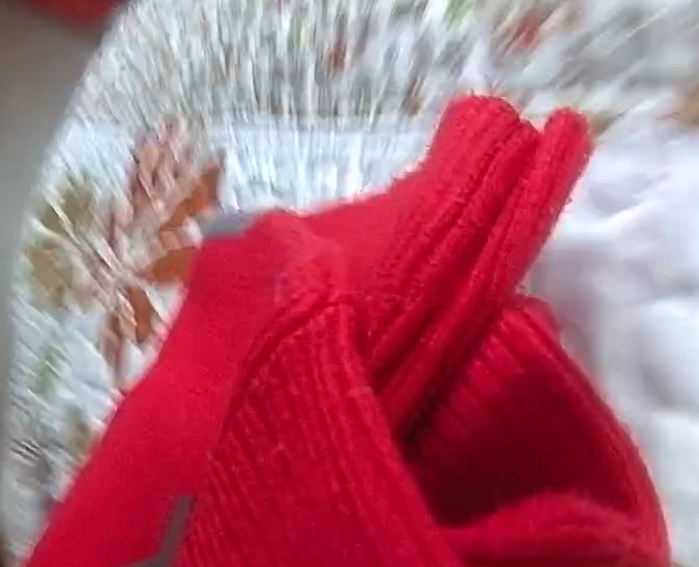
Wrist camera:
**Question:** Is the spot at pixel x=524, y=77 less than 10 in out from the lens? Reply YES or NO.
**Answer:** YES

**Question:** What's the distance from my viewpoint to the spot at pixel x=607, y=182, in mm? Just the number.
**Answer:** 160

